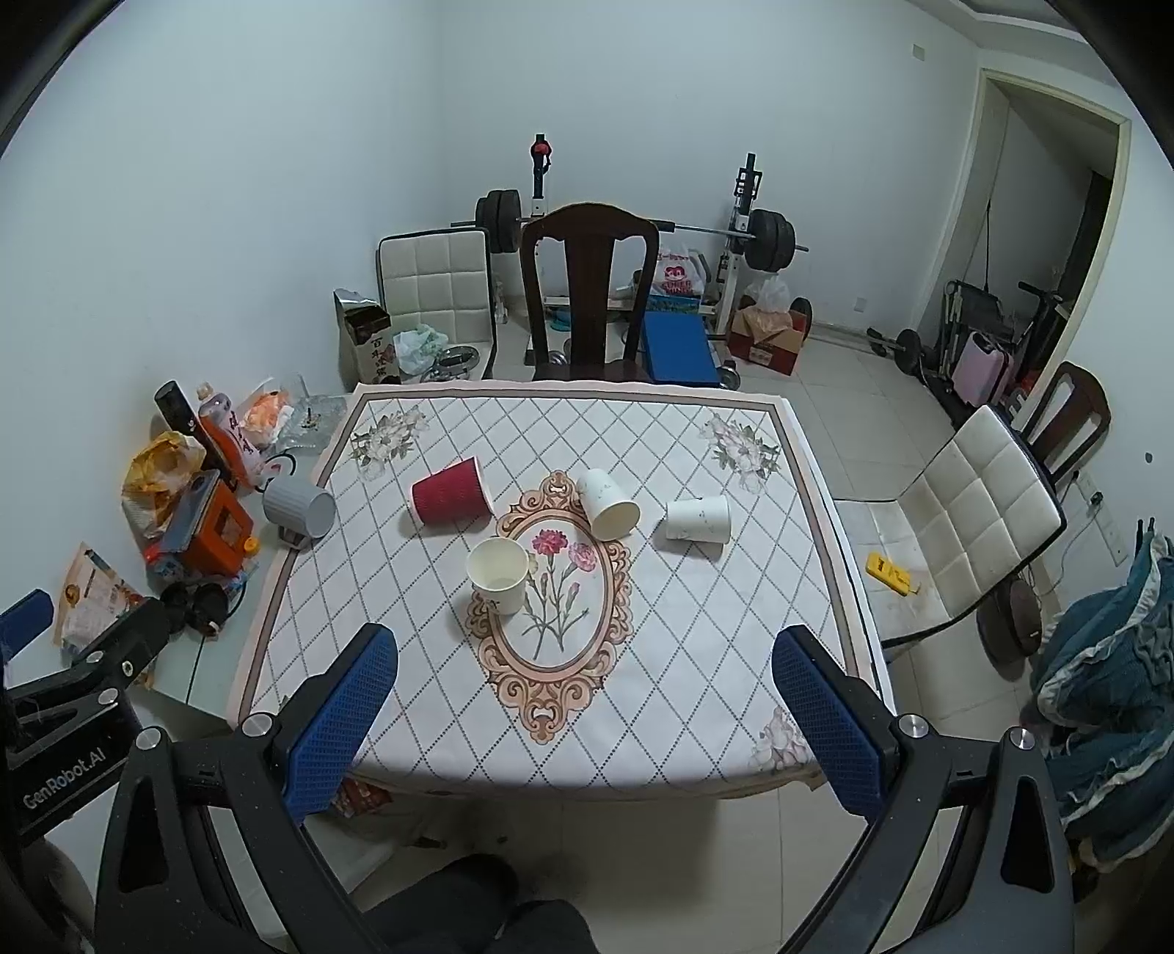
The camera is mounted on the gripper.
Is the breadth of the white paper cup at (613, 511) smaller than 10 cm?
yes
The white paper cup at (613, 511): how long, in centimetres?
10.4 cm
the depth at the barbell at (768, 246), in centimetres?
177.2 cm
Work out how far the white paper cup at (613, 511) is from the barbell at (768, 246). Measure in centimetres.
187.1 cm
